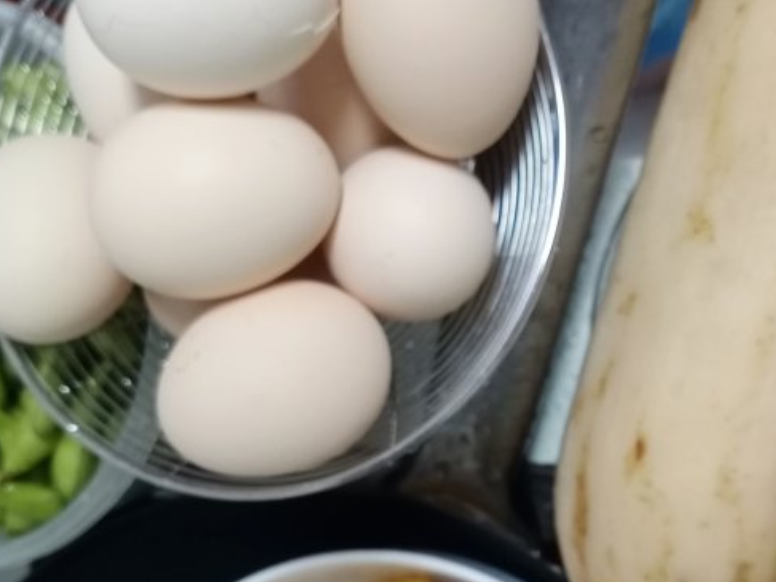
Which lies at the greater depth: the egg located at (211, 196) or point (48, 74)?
point (48, 74)
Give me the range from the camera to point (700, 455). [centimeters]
45
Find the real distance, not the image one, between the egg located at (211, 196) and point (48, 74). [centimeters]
11
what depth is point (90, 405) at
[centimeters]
52
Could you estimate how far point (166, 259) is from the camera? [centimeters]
45
